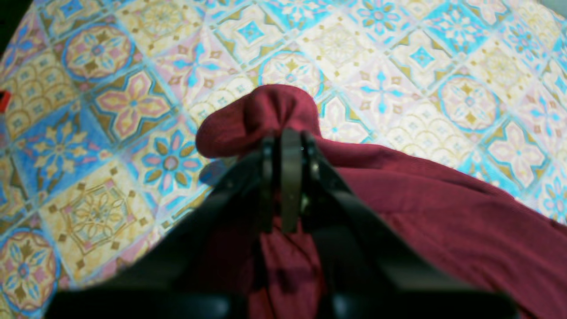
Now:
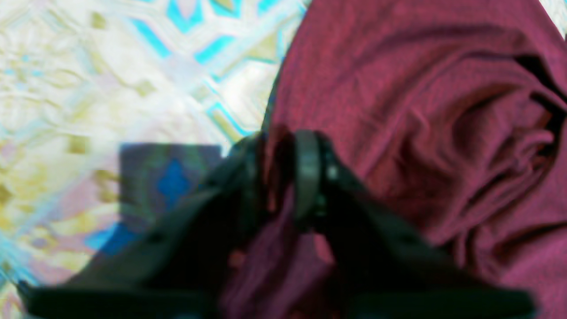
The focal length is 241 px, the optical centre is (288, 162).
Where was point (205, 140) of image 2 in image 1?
hidden
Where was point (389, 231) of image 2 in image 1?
on the gripper
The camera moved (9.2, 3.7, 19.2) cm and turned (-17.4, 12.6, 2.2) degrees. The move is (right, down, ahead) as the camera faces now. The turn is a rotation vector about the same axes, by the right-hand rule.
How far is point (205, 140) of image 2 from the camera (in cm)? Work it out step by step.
In image 1: hidden, so can't triangulate
Estimated depth ≈ 10.6 cm
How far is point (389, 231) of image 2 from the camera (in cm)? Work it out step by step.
In image 1: it moves with the camera, so can't triangulate
Estimated depth ≈ 6.5 cm
